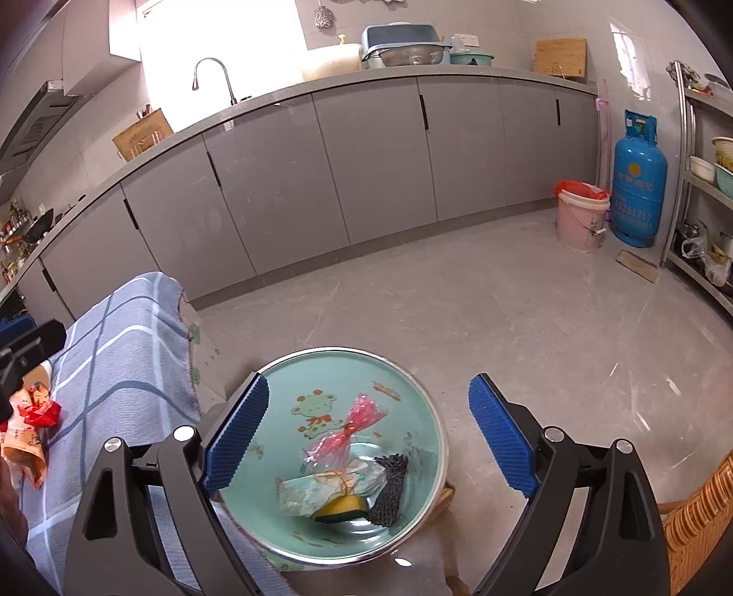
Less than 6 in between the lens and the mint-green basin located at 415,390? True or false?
False.

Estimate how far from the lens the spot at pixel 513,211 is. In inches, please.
About 50 in.

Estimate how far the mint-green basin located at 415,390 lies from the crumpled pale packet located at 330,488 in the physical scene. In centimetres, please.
About 18 cm.

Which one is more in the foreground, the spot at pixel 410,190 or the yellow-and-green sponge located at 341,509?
The yellow-and-green sponge located at 341,509.

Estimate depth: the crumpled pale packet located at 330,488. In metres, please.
About 0.29 m.

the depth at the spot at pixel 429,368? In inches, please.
About 29 in.

